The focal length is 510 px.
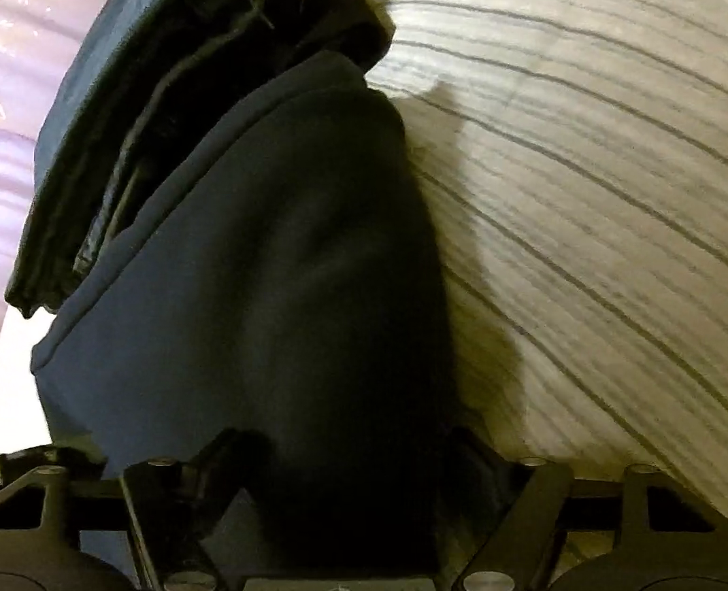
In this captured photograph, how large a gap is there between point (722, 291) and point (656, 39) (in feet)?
0.261

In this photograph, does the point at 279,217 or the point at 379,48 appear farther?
the point at 379,48

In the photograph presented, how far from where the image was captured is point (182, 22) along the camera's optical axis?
8.00 inches

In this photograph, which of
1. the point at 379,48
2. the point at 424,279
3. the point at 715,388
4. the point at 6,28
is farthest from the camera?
the point at 6,28

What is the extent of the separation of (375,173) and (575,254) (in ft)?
0.200

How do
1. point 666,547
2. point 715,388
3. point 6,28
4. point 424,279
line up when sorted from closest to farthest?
point 666,547 < point 715,388 < point 424,279 < point 6,28

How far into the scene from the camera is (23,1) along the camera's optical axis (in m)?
1.286

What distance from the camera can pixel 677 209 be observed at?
0.366 ft

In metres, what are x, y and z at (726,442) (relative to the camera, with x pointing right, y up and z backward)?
(0.084, -0.033, -0.092)

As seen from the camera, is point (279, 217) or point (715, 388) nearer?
point (715, 388)

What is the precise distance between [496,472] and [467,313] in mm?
52

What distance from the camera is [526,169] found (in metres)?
0.146

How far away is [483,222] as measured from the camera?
152mm

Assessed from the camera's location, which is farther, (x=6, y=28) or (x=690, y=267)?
(x=6, y=28)

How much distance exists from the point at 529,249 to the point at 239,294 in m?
0.085

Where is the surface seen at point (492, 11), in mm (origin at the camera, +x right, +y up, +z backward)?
(49, 109, -167)

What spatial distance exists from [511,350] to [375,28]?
0.160 meters

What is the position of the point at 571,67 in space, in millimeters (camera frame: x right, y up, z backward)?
(66, 73, -140)

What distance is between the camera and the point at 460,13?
0.178 m

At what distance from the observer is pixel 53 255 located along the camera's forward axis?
282mm

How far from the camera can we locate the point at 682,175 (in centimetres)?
11.2

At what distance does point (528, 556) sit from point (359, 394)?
0.065 metres

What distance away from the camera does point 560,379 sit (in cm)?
12.5
